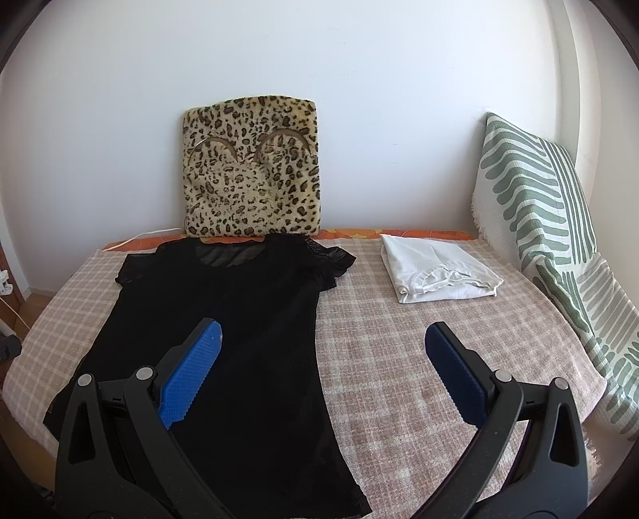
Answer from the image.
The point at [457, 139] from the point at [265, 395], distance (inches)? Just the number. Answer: 32.0
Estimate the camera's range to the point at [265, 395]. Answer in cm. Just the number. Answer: 24.1
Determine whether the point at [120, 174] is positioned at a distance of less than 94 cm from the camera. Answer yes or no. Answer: Yes.
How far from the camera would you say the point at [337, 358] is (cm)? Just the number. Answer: 29.4
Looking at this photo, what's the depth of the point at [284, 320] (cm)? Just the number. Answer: 33.6
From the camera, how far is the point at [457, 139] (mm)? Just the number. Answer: 629
